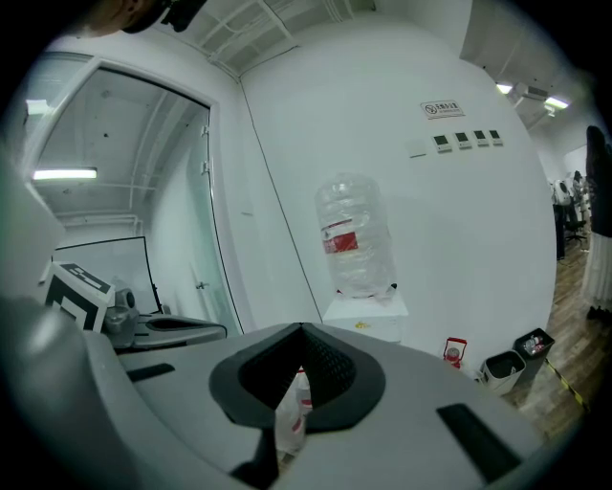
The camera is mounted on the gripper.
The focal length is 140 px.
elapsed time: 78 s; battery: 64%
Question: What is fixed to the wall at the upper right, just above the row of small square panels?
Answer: It is a small rectangular sign with a round symbol on its left side.

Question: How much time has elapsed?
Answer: 78 seconds have elapsed.

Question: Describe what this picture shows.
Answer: A fisheye view of a white-walled indoor space shows a large clear water bottle on a white stand, a glass door on the left, small bins on the right, and a grey piece of equipment with a black-rimmed opening in the foreground.

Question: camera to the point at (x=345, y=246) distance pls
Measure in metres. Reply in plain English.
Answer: From the viewpoint of this photo, the point at (x=345, y=246) is 0.473 m away.

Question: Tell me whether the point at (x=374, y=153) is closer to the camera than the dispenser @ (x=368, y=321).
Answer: No

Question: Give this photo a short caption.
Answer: Water bottle against an office wall

